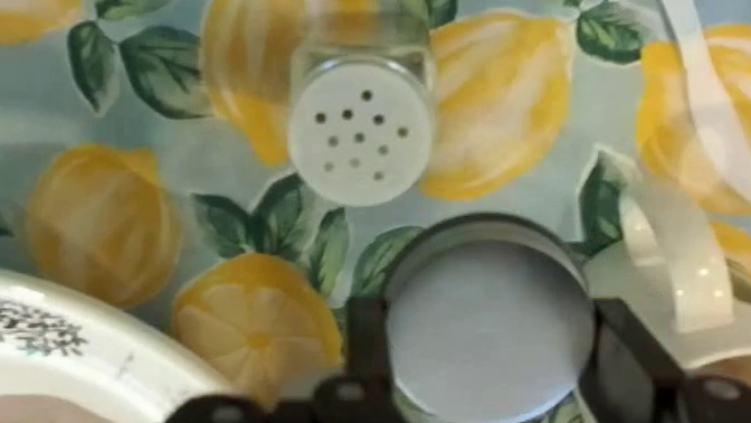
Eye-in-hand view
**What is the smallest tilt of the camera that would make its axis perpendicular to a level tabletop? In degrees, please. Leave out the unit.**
20

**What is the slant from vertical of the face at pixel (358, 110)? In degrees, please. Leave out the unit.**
90

